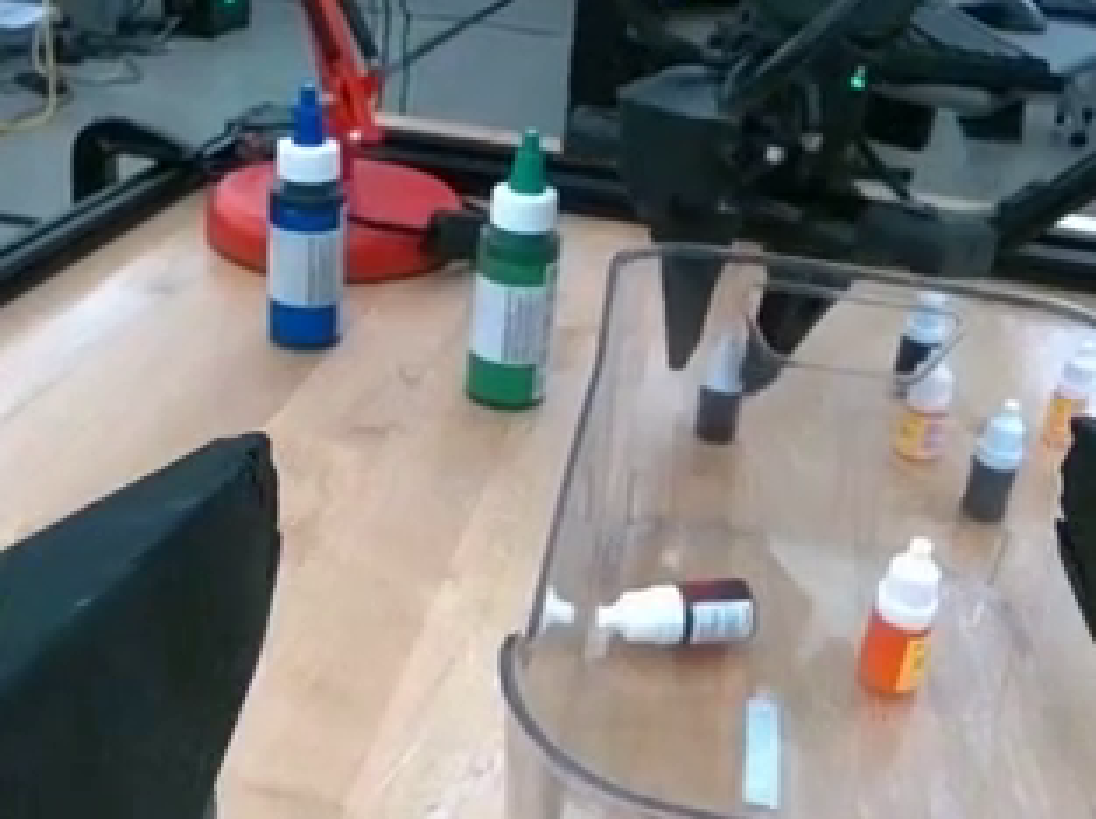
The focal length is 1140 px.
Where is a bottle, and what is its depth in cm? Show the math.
Location: (519, 250)
Edge pixels: (504, 407), (528, 132)
Size in the image = √((528 - 504)² + (407 - 132)²) = 276 px
True size ≈ 11.6 cm
Depth = focal length × true size / size in the image = 1140 × 11.6 / 276 = 47.9 cm
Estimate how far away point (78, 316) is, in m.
0.516
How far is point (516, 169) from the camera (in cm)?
47.0
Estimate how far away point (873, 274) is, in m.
0.380
